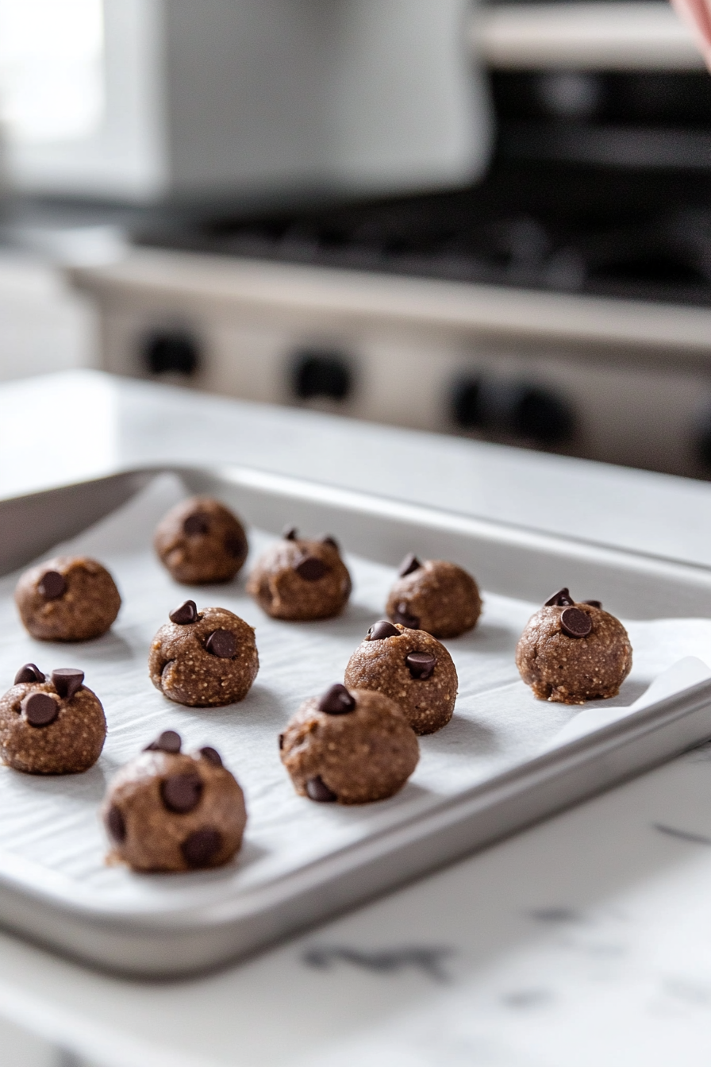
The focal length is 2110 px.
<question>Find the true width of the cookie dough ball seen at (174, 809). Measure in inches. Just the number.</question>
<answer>1.5</answer>
